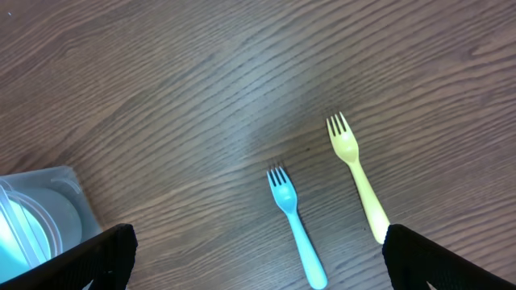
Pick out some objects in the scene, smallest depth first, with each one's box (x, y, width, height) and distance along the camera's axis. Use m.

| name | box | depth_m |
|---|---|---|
| clear plastic container | [0, 167, 102, 116] | 0.268 |
| yellow fork | [327, 112, 62, 132] | 0.283 |
| blue fork | [267, 167, 60, 122] | 0.295 |

